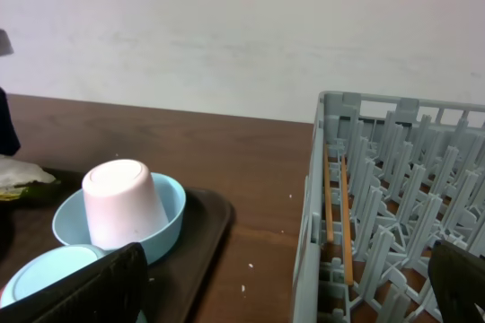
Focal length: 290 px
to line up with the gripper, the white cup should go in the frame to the right.
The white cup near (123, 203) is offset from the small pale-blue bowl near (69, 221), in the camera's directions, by 6.7 cm right, 2.2 cm up and 2.8 cm back.
